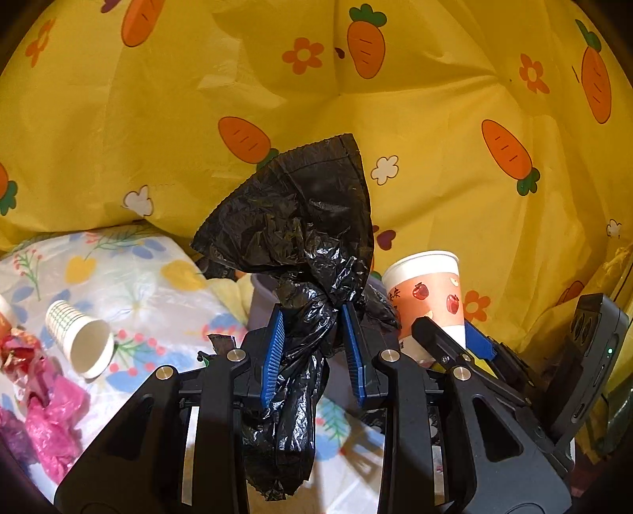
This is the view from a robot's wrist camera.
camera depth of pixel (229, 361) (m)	0.070
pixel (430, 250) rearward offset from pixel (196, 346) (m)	0.218
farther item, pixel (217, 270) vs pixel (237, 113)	pixel (217, 270)
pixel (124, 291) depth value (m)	0.251
